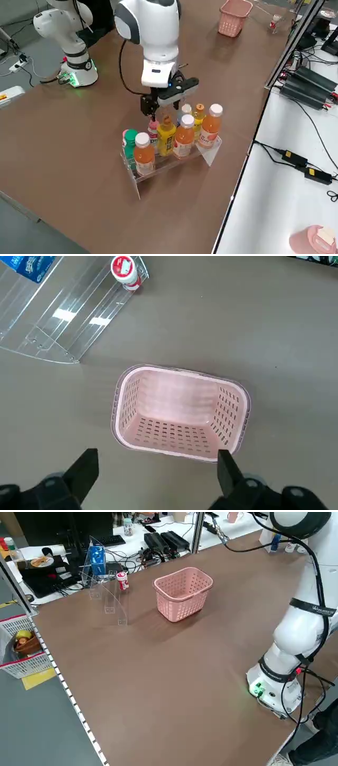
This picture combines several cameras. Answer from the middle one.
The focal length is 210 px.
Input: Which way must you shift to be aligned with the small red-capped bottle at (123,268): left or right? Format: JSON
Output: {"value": "left"}
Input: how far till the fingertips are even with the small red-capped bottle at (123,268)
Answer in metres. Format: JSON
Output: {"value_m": 0.325}
